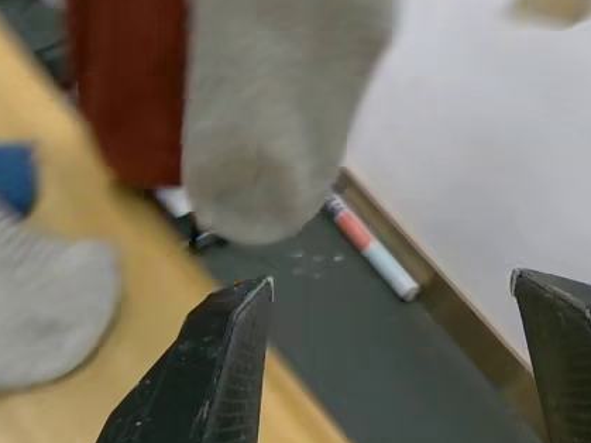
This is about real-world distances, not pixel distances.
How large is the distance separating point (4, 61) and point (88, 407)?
0.760 feet

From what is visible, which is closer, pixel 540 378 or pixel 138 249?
pixel 540 378

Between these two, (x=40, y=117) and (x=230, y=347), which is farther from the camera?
(x=40, y=117)

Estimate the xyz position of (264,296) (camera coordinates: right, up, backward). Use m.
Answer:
(-0.005, -0.014, -0.100)

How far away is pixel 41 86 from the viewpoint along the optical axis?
349 millimetres

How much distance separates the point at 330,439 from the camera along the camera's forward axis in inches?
9.85

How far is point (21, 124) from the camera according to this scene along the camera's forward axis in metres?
0.324

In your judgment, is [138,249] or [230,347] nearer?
[230,347]

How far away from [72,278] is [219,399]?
217 mm

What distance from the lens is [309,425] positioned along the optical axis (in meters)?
0.252

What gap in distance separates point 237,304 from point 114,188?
0.245 meters

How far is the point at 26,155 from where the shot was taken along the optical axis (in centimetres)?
30.0

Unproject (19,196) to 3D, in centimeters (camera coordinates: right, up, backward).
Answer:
(-13.7, 1.2, -28.7)

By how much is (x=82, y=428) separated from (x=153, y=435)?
7.32 inches

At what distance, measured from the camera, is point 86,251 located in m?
0.273

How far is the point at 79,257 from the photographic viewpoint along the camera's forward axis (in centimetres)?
27.0

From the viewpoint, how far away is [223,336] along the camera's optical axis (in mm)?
76

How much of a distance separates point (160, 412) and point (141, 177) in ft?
0.800

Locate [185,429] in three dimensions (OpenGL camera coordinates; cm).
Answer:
(-1.2, -2.4, -6.3)

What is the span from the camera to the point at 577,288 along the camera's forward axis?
84 millimetres
